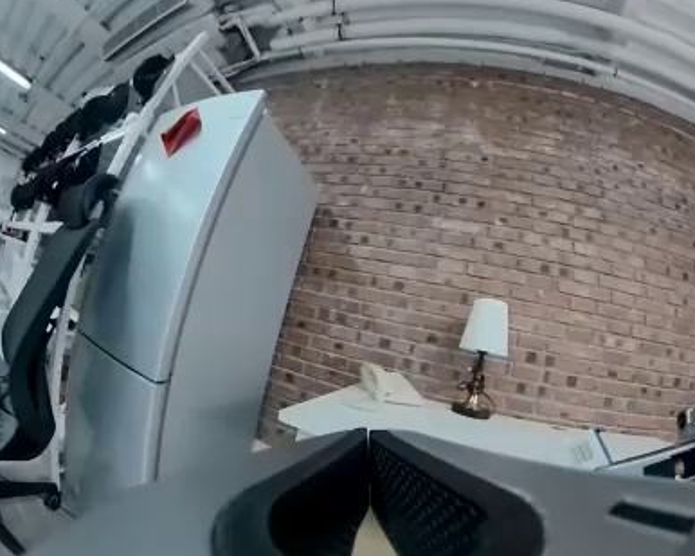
Figure out whether the point at [348, 403] or the point at [274, 371] is nearer the camera. -> The point at [348, 403] sits closer.
How far off is the point at [555, 141] from the point at [348, 403]? Measure in inches. -> 56.8 in or so.
What's the depth to the point at [281, 288]? Measure in inches. -> Close to 40.9 in.
What's the z-distance of the point at [175, 204] from the camera? Measure in inches. -> About 26.2 in.
what depth is the point at [364, 331] at
Measure in inches. -> I'd estimate 41.1 in.
For the log: distance between the point at [274, 371] and the point at [175, 204]? Measure in inches. -> That's roughly 29.9 in.
How far off is the point at [555, 141] from whoever took this picture? Measure in inches. -> The depth is 40.5 in.
